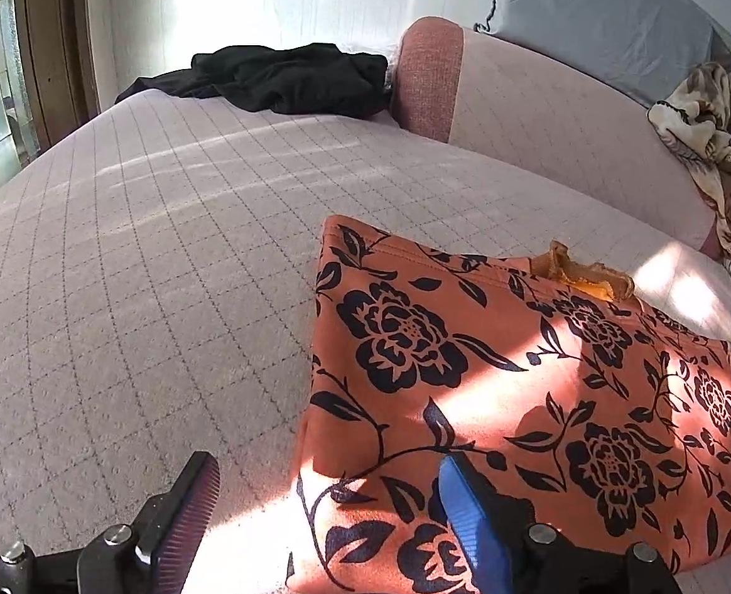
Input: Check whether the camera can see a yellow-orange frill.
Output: yes
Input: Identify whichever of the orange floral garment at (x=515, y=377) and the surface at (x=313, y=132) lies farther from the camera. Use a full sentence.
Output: Ranking the orange floral garment at (x=515, y=377) and the surface at (x=313, y=132) by depth, the farther comes out as the surface at (x=313, y=132).
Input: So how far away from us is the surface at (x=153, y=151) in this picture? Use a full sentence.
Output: Looking through the camera, the surface at (x=153, y=151) is about 41.5 cm away.
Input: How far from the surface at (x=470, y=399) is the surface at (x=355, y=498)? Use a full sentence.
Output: The surface at (x=355, y=498) and the surface at (x=470, y=399) sit about 8.6 cm from each other.
